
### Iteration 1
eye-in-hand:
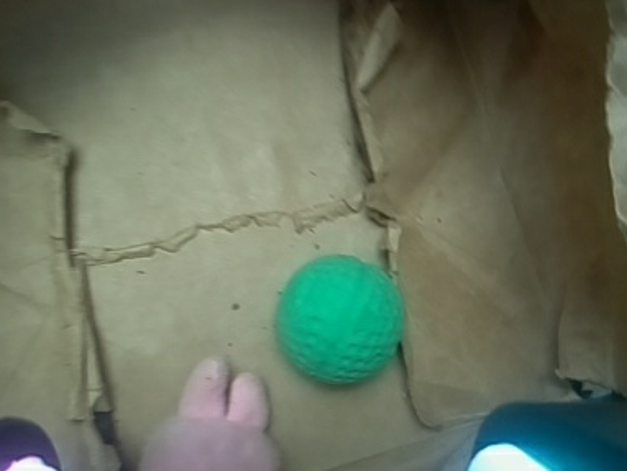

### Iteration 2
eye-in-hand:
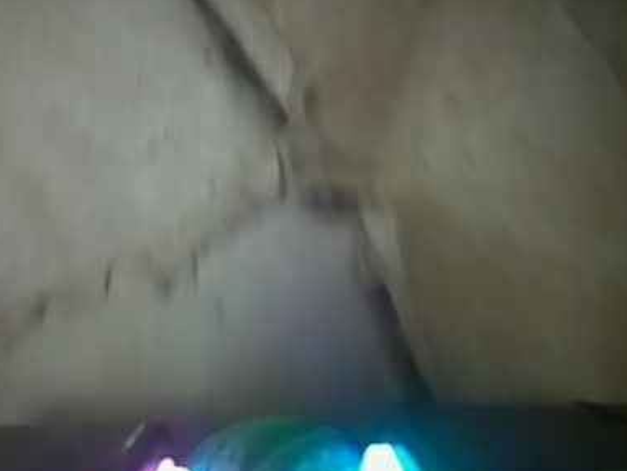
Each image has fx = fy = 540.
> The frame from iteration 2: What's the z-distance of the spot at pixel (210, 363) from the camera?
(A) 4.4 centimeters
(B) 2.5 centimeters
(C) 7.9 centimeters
(C) 7.9 centimeters
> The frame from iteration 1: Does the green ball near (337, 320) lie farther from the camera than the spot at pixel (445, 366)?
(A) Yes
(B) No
(B) No
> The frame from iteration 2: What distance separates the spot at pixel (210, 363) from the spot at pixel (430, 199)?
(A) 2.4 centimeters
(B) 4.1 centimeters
(B) 4.1 centimeters
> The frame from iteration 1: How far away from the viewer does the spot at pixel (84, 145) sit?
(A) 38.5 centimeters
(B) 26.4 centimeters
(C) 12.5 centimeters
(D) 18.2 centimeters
(D) 18.2 centimeters
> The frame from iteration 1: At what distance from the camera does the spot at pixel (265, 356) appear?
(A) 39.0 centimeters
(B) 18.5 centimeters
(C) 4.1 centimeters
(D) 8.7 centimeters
(B) 18.5 centimeters
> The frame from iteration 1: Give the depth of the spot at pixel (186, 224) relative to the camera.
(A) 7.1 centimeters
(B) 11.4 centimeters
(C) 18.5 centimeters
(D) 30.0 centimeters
(C) 18.5 centimeters
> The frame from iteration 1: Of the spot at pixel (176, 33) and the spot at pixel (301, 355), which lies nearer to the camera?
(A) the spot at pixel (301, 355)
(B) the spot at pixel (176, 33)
(A) the spot at pixel (301, 355)
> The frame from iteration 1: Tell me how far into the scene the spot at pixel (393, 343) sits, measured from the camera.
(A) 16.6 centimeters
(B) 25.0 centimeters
(A) 16.6 centimeters
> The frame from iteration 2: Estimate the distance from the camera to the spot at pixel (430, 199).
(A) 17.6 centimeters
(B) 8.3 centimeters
(B) 8.3 centimeters
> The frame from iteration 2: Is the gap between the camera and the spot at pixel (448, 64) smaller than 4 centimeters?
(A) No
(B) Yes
(A) No
